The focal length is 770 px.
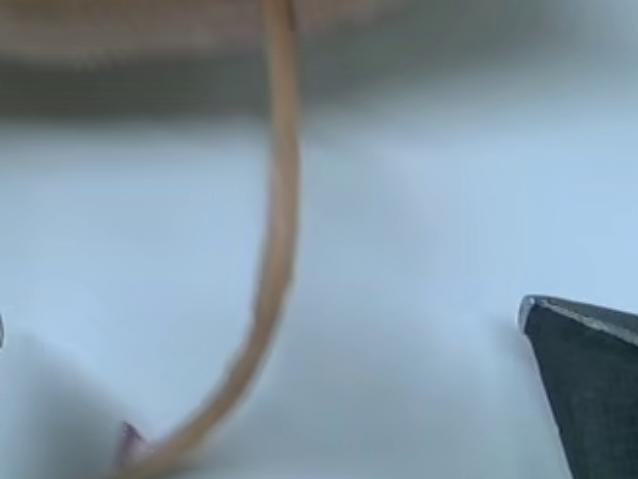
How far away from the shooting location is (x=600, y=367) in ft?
0.30

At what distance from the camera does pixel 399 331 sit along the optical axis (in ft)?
0.37

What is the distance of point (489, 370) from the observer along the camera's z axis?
11.2 cm

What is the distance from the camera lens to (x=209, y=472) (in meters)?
0.10

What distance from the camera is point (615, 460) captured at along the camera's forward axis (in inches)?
3.44

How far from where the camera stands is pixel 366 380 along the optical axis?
110 mm

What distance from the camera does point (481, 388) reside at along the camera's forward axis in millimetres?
111

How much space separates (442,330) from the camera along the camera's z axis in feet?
0.37

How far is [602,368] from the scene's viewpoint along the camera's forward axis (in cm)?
9.0
